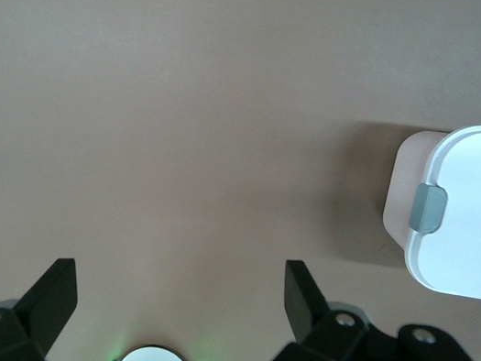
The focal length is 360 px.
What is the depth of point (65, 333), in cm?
68.8
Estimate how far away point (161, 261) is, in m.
0.655
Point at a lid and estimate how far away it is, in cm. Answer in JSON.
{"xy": [449, 250], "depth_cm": 47.6}
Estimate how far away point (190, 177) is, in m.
0.627
